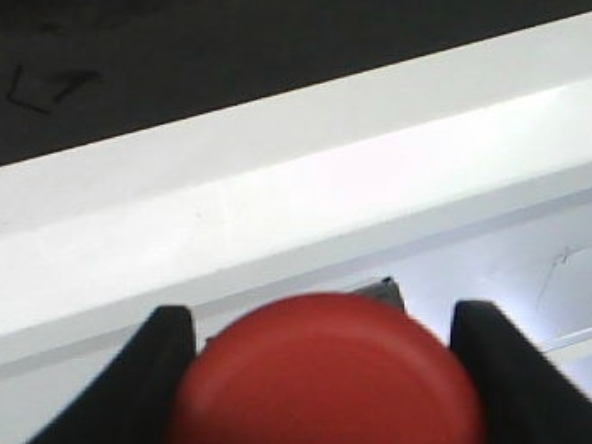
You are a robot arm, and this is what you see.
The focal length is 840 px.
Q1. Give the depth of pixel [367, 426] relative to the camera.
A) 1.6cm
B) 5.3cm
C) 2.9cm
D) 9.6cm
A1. D) 9.6cm

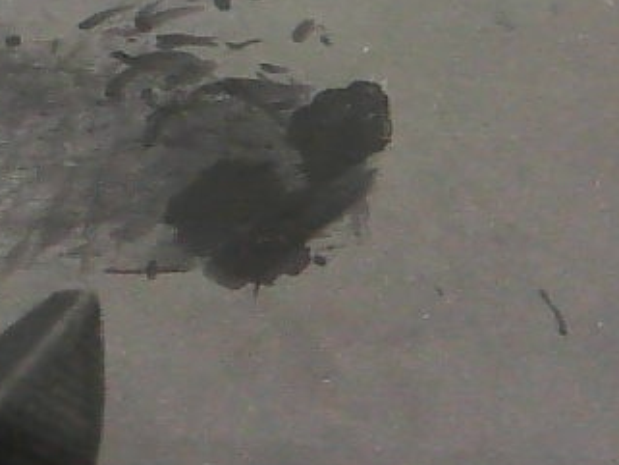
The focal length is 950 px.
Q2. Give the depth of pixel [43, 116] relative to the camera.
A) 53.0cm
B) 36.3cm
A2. B) 36.3cm

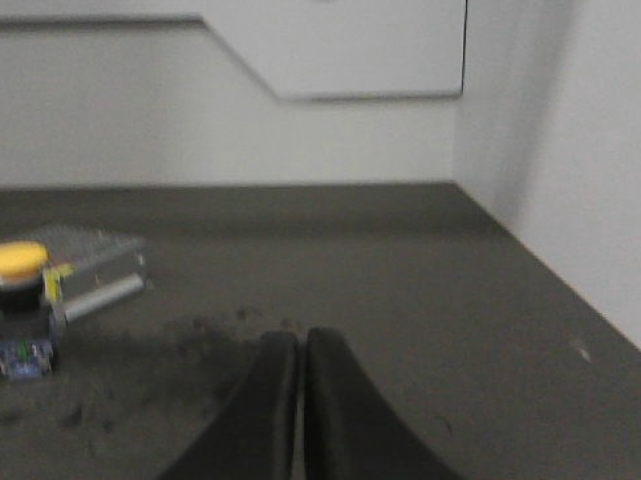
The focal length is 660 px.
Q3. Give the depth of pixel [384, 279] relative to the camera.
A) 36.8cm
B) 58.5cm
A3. B) 58.5cm

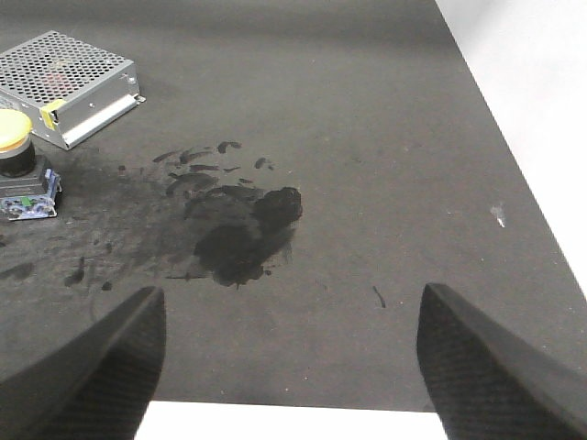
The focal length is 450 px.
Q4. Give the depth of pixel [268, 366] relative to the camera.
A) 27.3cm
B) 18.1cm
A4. A) 27.3cm

